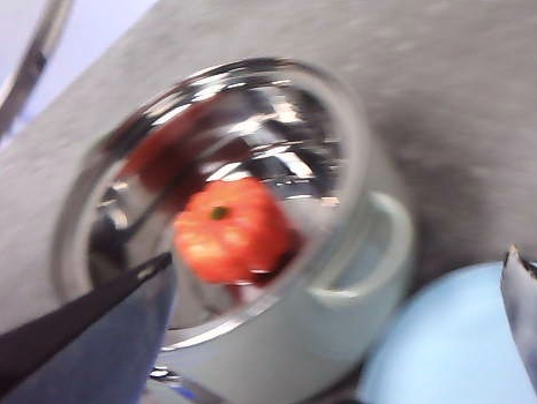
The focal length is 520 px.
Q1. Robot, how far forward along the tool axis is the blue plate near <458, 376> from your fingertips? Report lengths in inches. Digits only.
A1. 6.1

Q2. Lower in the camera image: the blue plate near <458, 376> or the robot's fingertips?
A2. the blue plate near <458, 376>

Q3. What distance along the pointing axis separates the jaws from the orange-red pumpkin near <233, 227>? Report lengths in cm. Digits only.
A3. 20.1

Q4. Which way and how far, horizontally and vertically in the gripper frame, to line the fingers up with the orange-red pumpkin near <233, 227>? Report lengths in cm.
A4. left: 7.3 and down: 9.6

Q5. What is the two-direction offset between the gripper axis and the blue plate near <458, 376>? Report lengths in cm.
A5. right: 7.9 and down: 18.3

